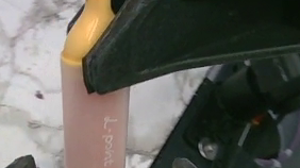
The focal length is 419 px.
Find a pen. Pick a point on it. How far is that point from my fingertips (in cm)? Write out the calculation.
Where the fingertips would meet: pixel (103, 167), depth ≈ 14.9 cm
Pen: pixel (95, 163), depth ≈ 14.5 cm
Forward = object depth - fingertip depth = 14.5 - 14.9 = -0.4 cm
Right of the fingertips ≈ -0.3 cm
Down from the fingertips ≈ -0.2 cm
Straight-line distance = sqrt(forward^2 + right^2 + down^2) = sqrt((-0.4)^2 + (-0.3)^2 + (-0.2)^2) = 0.5 cm
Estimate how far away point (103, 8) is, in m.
0.121
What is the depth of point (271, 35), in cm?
14.1
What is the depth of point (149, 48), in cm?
12.4
